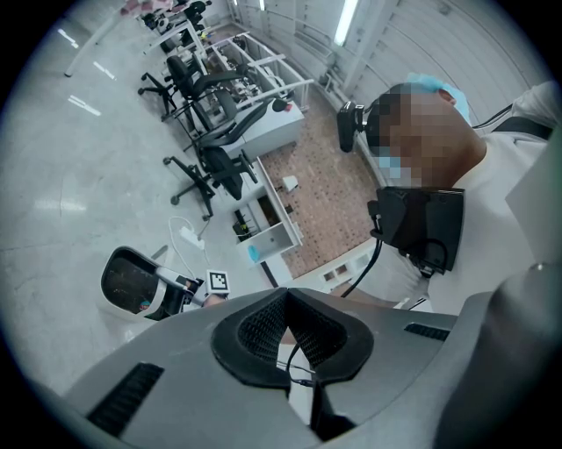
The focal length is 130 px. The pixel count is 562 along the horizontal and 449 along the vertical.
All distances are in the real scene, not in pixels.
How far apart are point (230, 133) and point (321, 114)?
2221 millimetres

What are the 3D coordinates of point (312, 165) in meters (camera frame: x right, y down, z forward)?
(0.487, -0.985, 2.077)

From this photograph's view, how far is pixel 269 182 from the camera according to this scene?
1537mm

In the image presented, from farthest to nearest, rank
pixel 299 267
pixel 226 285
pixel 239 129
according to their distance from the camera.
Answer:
pixel 299 267 > pixel 239 129 > pixel 226 285

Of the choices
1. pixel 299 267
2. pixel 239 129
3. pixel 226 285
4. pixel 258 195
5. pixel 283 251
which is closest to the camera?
pixel 226 285

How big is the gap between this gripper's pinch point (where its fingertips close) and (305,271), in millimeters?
2172

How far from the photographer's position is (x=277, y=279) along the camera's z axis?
205.9cm

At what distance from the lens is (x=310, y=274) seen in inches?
78.29

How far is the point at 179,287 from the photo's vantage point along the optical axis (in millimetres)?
243

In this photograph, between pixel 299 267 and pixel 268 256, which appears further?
pixel 299 267

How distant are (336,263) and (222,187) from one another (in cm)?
193.1

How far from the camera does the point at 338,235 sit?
6.876 ft

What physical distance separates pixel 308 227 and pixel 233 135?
1.663 meters

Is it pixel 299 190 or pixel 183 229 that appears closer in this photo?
pixel 183 229

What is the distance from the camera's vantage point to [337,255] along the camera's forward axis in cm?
210.5

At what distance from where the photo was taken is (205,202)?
110.9cm

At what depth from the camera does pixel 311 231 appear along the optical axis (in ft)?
6.907

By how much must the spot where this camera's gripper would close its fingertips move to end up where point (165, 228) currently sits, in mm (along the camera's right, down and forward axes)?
(-731, -27, 551)

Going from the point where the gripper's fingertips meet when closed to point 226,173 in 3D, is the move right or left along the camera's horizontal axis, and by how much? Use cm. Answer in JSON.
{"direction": "left", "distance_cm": 39.4}

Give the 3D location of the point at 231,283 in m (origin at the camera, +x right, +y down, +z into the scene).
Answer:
(-0.455, 0.528, 1.071)

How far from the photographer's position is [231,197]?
63.08 inches

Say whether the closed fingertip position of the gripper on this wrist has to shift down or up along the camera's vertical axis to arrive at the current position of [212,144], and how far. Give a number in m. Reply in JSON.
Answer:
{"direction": "up", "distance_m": 0.605}

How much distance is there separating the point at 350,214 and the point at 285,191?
3.773 ft

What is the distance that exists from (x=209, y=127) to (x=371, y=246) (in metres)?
2.654

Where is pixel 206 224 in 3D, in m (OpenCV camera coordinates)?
(-0.717, -0.001, 1.149)

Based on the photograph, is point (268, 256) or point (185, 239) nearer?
point (185, 239)

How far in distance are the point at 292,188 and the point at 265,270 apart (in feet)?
4.442
